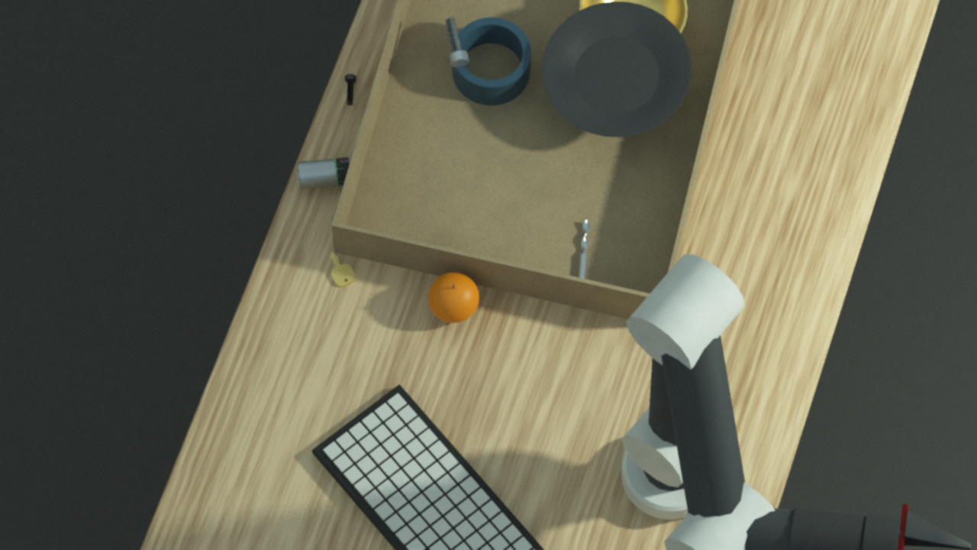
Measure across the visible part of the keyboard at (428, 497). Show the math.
Physical span ≈ 13.0 cm
Opposite edges: (385, 537), (468, 463)
Span in pixels = √((468 − 385)² + (537 − 463)²) = 111 px
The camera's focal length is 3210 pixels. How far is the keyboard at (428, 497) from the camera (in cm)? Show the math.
Distance = focal length × physical span ÷ span in pixels = 3210 × 13.0 ÷ 111 = 375.9 cm
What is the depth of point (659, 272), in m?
3.813
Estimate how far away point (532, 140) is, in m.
3.884
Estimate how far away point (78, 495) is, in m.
4.412
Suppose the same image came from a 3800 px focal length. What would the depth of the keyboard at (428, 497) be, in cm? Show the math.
Distance = focal length × physical span ÷ span in pixels = 3800 × 13.0 ÷ 111 = 445.0 cm
